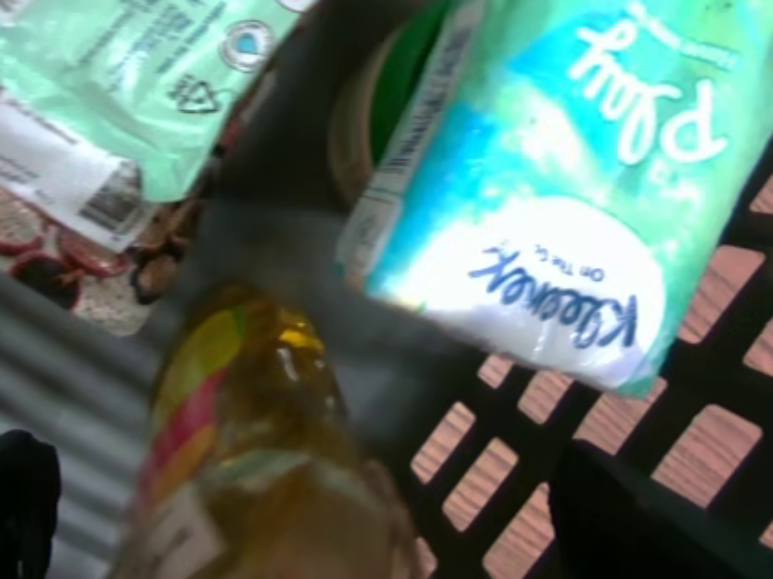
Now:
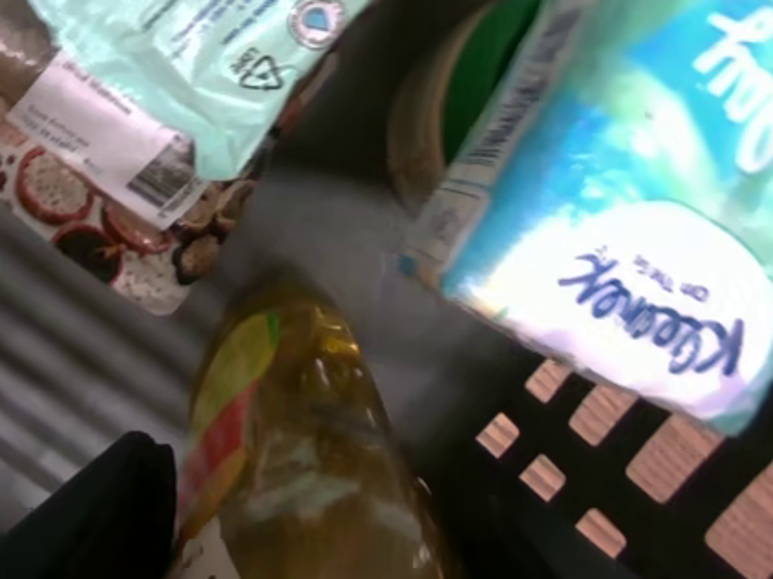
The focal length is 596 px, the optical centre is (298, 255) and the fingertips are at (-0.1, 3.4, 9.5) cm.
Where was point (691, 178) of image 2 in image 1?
[577, 173]
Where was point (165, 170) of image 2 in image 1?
[115, 196]
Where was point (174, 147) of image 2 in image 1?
[121, 173]
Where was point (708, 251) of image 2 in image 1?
[599, 236]
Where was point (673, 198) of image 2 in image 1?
[563, 191]
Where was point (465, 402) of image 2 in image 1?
[423, 393]
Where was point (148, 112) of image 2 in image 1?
[94, 142]
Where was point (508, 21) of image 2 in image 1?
[419, 37]
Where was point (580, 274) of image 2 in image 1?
[488, 266]
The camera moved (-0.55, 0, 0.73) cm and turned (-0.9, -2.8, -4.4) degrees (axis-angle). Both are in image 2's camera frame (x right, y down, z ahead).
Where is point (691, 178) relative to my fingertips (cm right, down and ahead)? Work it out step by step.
Match in image 1: (577, 173)
Lens distortion: small
Corrected for the turn = (577, 173) rotated by (0.9, 2.8, 4.4) degrees = (620, 185)
Shift in x = 620 - 691 = -71 px
Pixels from centre = 620 - 298 = 322 px
Depth = (focal length * move right - pixels from centre * move ahead) / shift = (596 * (-0.55) - 322 * 0.73) / (-71) = (-327.8 - 235.06) / (-71) = -562.86 / (-71) = 7.9 cm
Right of the camera = (x - centre x) * depth / focal length = (691 - 298) * 7.9 / 596 = 5.2 cm
Down from the camera = (y - centre y) * depth / focal length = (178 - 255) * 7.9 / 596 = -1.0 cm
Offset = (right, down, depth) - fingertips = (5.2, -1.0, 7.9) - (-0.1, 3.4, 9.5) = (5.3, -4.4, -1.6) cm
Between the fingers? no
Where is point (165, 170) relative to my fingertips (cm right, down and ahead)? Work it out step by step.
Match in image 1: (115, 196)
Lens distortion: small
Corrected for the turn = (115, 196) rotated by (0.9, 2.8, 4.4) degrees = (151, 175)
Shift in x = 151 - 165 = -14 px
Pixels from centre = 151 - 298 = -147 px
Depth = (focal length * move right - pixels from centre * move ahead) / shift = (596 * (-0.55) - (-147) * 0.73) / (-14) = (-327.8 - (-107.31)) / (-14) = -220.49 / (-14) = 15.7 cm
Right of the camera = (x - centre x) * depth / focal length = (165 - 298) * 15.7 / 596 = -3.5 cm
Down from the camera = (y - centre y) * depth / focal length = (170 - 255) * 15.7 / 596 = -2.2 cm
Offset = (right, down, depth) - fingertips = (-3.5, -2.2, 15.7) - (-0.1, 3.4, 9.5) = (-3.4, -5.6, 6.2) cm
Between the fingers? no
